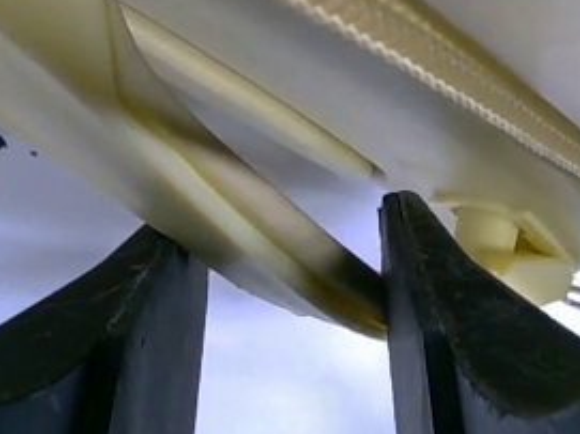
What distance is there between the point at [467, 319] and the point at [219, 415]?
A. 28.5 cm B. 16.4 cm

B

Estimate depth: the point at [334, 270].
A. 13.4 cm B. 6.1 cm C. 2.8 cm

A

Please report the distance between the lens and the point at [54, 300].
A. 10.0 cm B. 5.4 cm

A

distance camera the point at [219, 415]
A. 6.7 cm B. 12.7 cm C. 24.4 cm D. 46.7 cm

C

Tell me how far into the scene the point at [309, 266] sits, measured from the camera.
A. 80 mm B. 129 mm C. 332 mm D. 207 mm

B

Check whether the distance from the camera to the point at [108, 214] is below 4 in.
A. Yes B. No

B

